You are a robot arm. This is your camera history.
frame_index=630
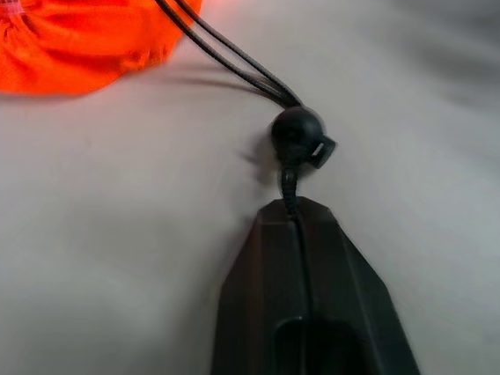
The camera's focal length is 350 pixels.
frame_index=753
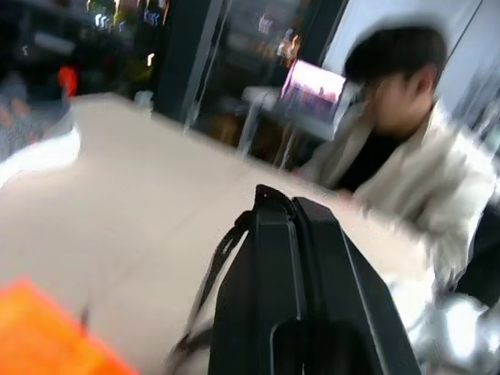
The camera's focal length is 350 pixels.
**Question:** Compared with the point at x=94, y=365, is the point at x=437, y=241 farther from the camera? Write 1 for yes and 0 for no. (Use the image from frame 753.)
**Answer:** 1

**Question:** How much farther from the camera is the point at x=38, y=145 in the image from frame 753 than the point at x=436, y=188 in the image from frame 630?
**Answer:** 13.2 inches

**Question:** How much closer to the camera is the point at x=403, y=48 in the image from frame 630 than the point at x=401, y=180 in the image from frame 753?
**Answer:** 29.2 inches

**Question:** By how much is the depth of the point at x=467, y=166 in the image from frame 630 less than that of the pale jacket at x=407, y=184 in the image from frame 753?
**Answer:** 30.0 inches

